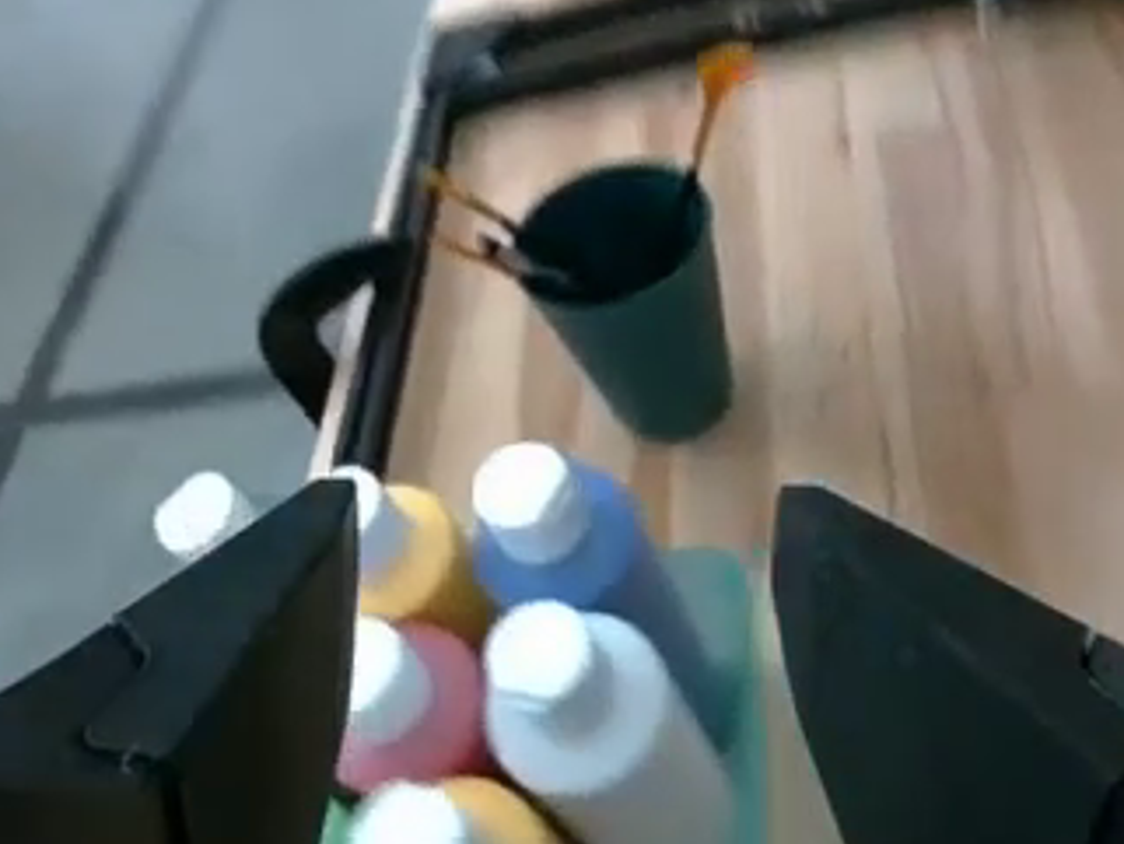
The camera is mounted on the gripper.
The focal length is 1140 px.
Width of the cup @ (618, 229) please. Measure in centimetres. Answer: 7.0
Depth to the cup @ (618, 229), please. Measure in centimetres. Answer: 48.7
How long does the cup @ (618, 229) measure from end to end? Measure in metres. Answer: 0.118
